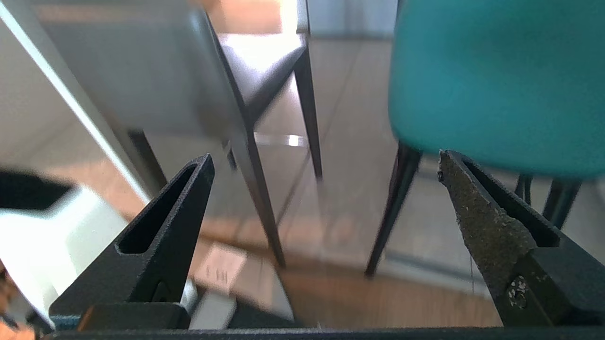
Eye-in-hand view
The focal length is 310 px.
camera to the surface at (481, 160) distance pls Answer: 45.8 cm
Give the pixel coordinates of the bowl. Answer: I don't see the bowl anywhere in the frame.
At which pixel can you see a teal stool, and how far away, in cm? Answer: (496, 80), 34.7 cm
